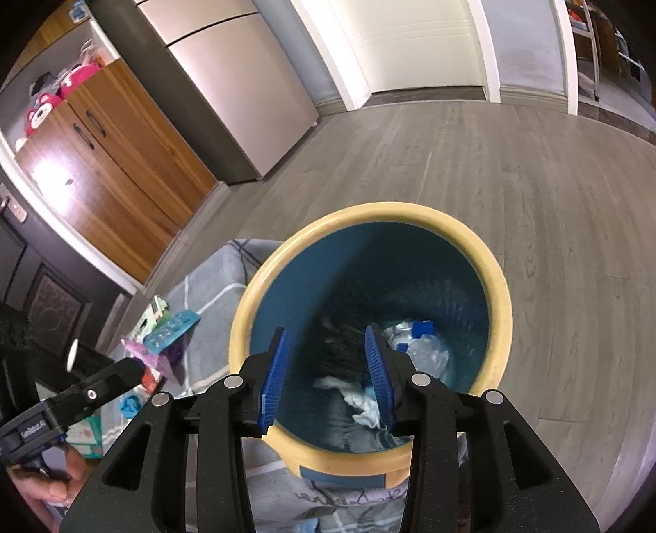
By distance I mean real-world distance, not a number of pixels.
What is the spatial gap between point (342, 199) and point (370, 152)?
10.19 inches

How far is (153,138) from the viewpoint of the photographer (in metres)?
0.739

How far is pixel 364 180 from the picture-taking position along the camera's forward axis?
2.461 feet

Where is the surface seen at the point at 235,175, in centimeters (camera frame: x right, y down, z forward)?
(-44.0, -45.5, 108.2)

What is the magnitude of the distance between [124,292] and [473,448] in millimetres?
1605

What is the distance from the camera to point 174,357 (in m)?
0.305

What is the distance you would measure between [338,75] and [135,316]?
5.161 ft

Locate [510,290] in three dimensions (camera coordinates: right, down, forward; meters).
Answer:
(0.346, 0.037, 0.389)

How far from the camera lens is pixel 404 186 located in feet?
2.171

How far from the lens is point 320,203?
2.523ft

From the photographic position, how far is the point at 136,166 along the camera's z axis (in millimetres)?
713

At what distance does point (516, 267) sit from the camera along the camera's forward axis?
404 mm

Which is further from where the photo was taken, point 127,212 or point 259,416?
point 127,212

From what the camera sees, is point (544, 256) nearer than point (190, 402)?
No

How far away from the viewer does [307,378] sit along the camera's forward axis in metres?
0.330

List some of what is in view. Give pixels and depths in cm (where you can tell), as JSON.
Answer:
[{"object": "steel fridge", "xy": [245, 82], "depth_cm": 79.6}, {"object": "grey plank floor", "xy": [492, 163], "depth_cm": 57.6}, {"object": "clear plastic bottle", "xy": [426, 348]}]

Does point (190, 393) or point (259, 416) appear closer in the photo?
point (259, 416)

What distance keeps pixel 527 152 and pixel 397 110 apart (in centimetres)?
65.3
